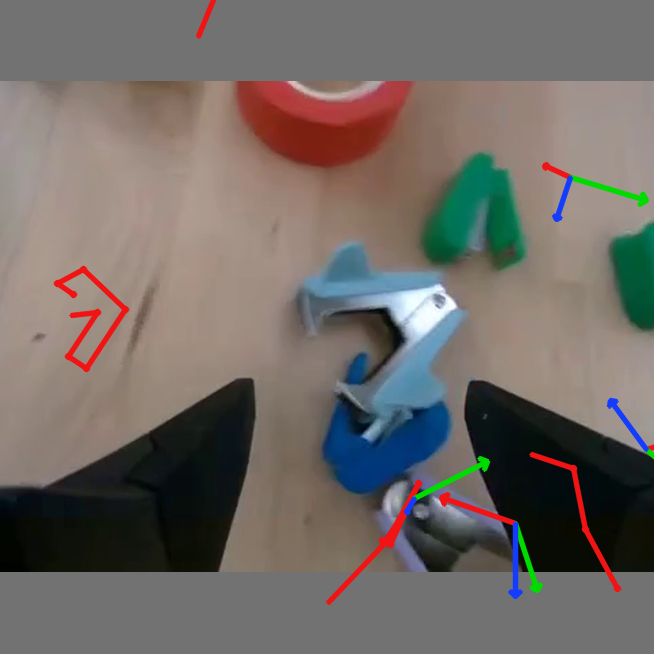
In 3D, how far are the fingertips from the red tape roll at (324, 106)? It's 9.4 centimetres.
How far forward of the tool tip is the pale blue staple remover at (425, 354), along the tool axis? 3.0 centimetres from the fingertips.
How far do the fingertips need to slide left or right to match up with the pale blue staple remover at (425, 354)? It's 2.1 centimetres right.
